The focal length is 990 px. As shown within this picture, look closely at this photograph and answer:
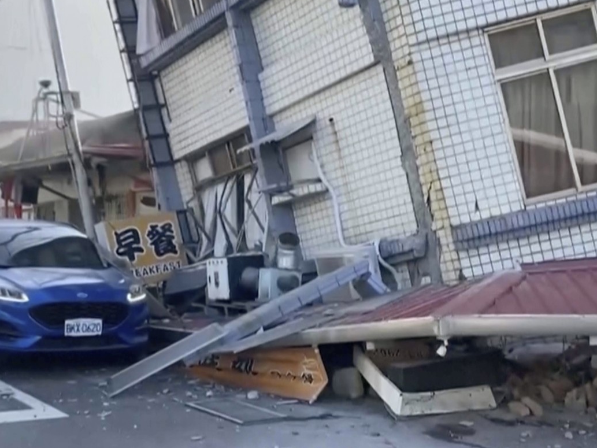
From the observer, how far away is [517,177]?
31.4ft

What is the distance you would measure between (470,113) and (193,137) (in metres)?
5.78

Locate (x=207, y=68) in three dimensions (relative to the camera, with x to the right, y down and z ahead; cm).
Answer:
(-124, -212, 1350)

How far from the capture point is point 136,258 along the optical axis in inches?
551

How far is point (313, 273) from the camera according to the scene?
11.5 m

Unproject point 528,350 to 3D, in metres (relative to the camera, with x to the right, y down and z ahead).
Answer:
(2.23, 1.22, 9.55)

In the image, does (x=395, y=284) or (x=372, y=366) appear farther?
(x=395, y=284)

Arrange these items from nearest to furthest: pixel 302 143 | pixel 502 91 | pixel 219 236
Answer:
1. pixel 502 91
2. pixel 302 143
3. pixel 219 236

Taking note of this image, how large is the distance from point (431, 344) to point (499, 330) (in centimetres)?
149

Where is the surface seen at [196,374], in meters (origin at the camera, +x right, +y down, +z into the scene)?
(-1.06, 1.57, 10.31)

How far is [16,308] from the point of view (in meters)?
10.1

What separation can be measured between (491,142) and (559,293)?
6.98 feet

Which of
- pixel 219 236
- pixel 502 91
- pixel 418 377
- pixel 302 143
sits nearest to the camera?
pixel 418 377

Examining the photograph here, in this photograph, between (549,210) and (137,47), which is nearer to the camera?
(549,210)

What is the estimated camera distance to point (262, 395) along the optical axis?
9.27 m

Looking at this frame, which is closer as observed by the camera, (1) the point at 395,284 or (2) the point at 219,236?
(1) the point at 395,284

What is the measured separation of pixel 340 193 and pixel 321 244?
0.77 metres

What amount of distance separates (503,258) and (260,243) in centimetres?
393

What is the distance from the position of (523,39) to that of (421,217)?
199 centimetres

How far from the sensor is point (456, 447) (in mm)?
7088

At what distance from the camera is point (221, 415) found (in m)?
8.28

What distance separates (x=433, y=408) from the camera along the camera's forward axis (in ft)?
26.6

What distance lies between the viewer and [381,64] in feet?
32.9
